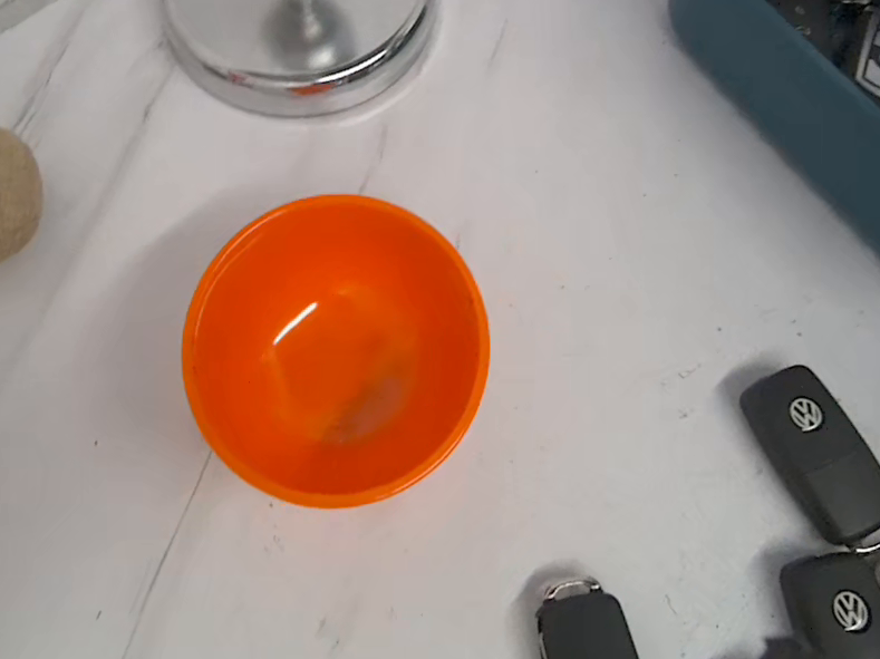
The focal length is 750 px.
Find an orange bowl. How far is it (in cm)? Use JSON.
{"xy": [339, 345], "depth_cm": 31.3}
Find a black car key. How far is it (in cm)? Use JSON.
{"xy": [584, 642], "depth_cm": 26.4}
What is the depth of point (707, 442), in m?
0.308
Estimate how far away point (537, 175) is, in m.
0.358
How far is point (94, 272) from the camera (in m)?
0.338
